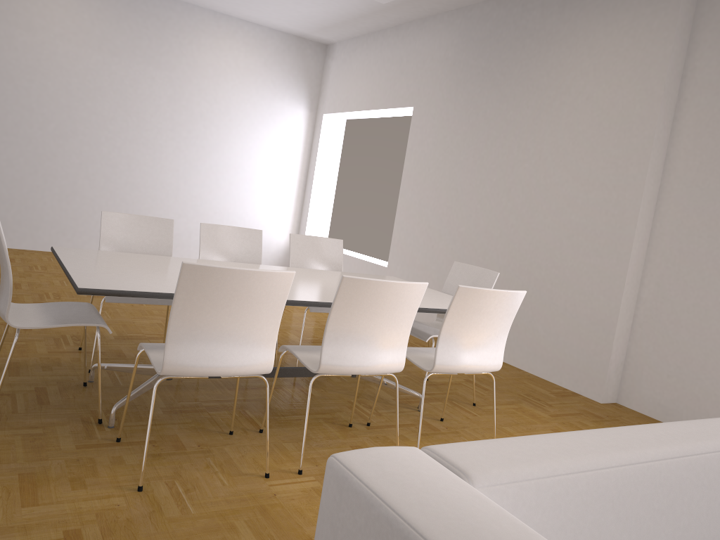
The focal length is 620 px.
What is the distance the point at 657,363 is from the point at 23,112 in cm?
739

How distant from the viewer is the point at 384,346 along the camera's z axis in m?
2.96

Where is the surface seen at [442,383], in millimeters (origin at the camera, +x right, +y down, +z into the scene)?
(623, 955, 4704)

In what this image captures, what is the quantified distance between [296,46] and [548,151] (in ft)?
16.3

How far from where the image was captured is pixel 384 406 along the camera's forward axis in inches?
156

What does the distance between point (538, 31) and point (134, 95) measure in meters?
5.19

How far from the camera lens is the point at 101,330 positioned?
4675mm

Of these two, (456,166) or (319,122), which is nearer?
(456,166)

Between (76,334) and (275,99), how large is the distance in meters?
5.56

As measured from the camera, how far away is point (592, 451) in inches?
46.8

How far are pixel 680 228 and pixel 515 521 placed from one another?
14.4ft

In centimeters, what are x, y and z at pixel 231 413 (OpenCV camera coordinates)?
(-70, 86, 342)

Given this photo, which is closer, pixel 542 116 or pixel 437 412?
pixel 437 412

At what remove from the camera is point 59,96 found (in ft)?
25.4

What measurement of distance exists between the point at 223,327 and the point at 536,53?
4.47 m

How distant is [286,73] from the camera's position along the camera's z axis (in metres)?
9.18

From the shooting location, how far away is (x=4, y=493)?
2277mm

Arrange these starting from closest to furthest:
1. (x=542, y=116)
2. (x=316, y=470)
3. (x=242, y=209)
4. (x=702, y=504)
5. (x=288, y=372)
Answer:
(x=702, y=504)
(x=316, y=470)
(x=288, y=372)
(x=542, y=116)
(x=242, y=209)

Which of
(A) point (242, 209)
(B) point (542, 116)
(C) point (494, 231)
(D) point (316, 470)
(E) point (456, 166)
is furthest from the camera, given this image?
(A) point (242, 209)

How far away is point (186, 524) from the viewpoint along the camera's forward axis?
226cm

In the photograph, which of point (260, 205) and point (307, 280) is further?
point (260, 205)

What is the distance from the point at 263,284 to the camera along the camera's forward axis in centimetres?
252

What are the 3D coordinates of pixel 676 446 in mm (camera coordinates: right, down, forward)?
(665, 397, 1308)
